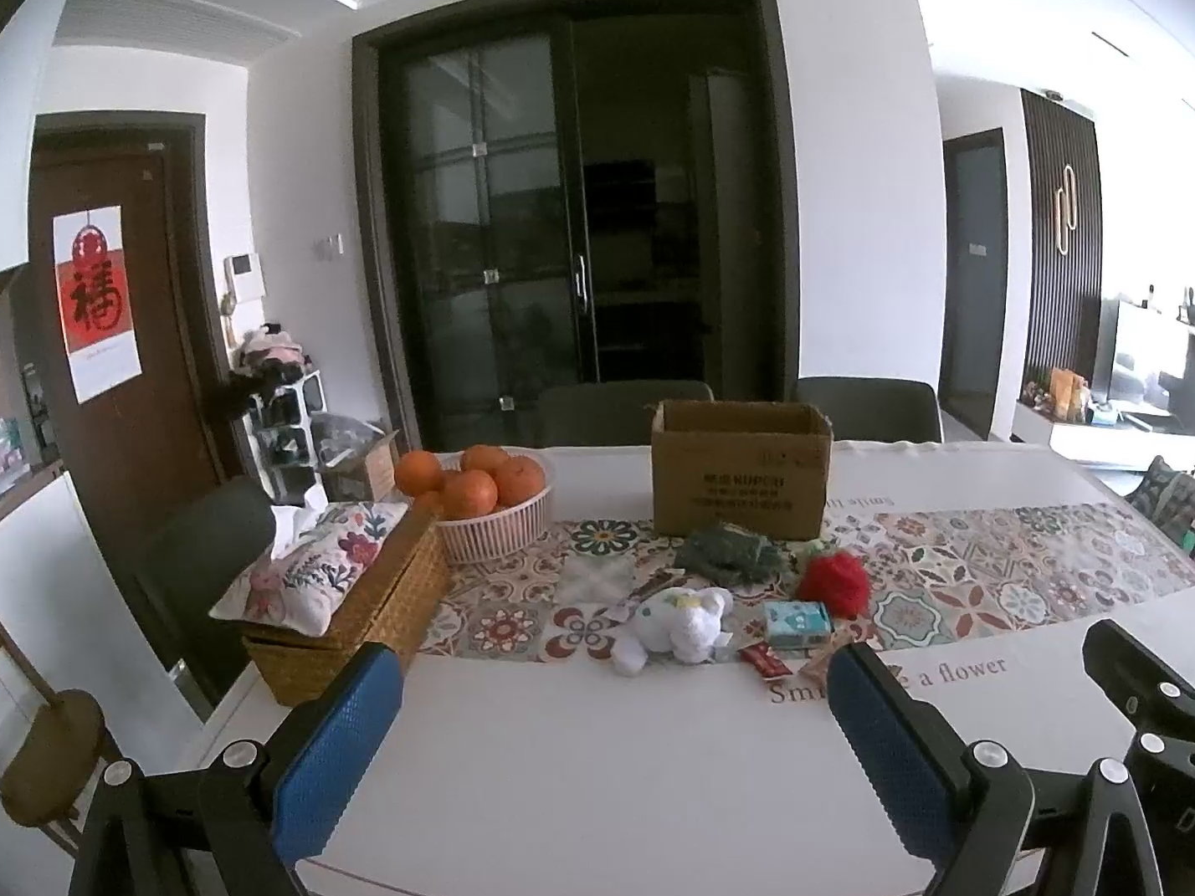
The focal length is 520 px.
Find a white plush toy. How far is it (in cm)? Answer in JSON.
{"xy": [678, 620], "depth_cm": 48.0}
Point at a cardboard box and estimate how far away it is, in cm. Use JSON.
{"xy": [752, 465], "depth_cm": 64.2}
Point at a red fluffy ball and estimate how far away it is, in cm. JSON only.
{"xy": [836, 579], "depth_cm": 51.8}
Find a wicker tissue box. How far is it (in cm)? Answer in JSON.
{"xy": [390, 605], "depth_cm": 48.0}
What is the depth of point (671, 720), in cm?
43.8
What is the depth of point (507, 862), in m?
0.315
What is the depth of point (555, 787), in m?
0.380
